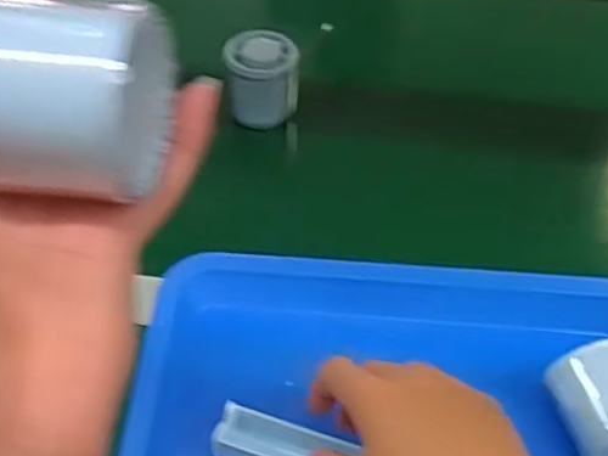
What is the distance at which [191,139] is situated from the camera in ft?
0.817

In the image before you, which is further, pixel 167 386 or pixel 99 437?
pixel 167 386

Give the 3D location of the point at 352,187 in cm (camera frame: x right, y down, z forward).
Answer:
(5.8, -4.8, 95.7)

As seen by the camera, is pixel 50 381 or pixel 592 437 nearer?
pixel 50 381

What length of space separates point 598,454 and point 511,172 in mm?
519

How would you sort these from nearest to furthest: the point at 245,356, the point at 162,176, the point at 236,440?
1. the point at 162,176
2. the point at 236,440
3. the point at 245,356

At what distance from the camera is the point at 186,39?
0.940 meters

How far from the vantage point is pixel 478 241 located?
36.25 inches

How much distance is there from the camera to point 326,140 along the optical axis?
952mm

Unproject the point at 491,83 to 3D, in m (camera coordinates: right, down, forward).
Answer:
(0.209, -0.160, 0.892)

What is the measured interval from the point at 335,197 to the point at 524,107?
24.0 centimetres

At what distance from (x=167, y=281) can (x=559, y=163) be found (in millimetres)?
546

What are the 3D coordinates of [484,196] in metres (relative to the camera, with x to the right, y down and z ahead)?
(0.211, -0.035, 0.918)

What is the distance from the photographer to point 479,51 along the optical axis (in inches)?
34.95

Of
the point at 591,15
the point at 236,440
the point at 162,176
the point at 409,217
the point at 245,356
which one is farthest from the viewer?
the point at 409,217

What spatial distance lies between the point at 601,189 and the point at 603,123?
0.227ft

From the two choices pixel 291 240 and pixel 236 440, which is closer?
pixel 236 440

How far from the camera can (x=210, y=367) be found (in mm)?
473

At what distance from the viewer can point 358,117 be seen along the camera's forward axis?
941mm

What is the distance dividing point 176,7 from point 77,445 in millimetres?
799

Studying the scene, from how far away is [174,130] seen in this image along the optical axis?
0.805 feet

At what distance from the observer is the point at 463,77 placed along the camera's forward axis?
901 mm

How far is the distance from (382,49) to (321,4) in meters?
0.087
